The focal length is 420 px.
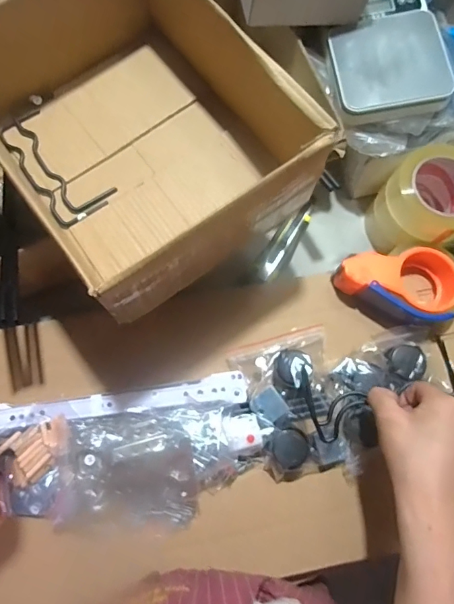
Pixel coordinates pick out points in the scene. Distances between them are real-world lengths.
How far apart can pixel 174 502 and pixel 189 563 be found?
6.5 cm

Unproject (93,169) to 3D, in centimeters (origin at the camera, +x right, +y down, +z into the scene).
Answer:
(-15.3, -15.3, 47.0)

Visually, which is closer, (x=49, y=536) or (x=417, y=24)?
(x=49, y=536)

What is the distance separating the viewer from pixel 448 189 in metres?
0.554

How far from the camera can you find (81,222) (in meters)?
0.454

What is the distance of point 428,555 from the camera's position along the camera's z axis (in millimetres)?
340

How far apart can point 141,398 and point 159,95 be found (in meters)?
0.360

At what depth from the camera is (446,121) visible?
1.829 ft

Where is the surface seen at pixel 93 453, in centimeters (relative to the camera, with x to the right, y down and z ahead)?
(-14.0, 15.7, 44.8)

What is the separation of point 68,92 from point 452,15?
58.6 cm

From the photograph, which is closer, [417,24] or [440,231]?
[440,231]

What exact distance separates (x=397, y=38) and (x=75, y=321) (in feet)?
1.854

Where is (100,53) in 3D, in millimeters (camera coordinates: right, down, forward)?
(-156, -306, 495)

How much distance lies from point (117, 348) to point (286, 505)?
0.263 metres

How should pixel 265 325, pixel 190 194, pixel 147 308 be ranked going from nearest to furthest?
1. pixel 147 308
2. pixel 190 194
3. pixel 265 325

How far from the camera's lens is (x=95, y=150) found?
1.559 feet

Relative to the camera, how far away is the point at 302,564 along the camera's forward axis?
1.537 ft

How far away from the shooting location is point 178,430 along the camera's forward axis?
45.9 cm

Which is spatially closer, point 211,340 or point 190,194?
point 190,194

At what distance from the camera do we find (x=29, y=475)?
1.487 feet

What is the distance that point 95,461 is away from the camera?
44.6 cm

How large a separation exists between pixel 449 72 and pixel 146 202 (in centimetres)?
42.6

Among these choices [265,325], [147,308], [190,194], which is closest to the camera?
[147,308]
